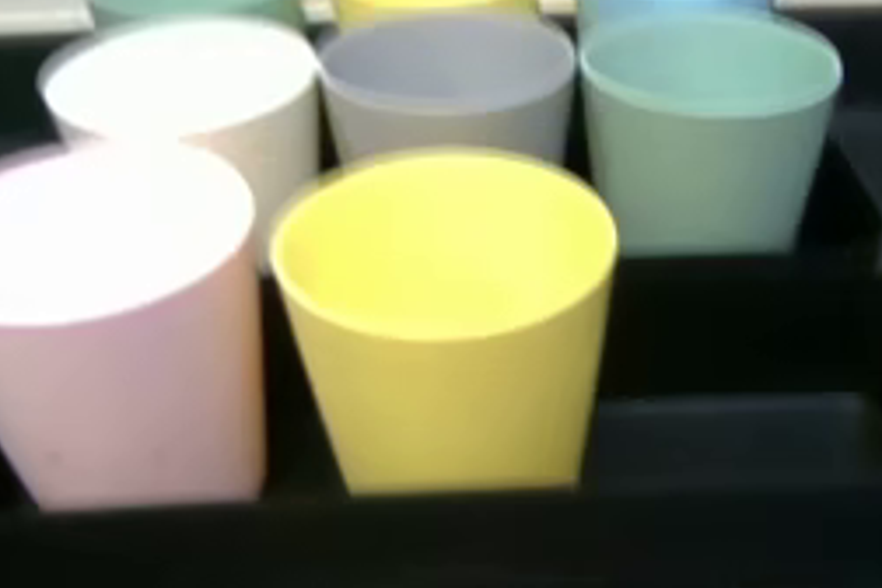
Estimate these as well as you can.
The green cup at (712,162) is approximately 6.7 cm in width.
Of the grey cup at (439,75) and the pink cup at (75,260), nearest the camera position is the pink cup.
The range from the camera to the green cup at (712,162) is 31.4 cm.
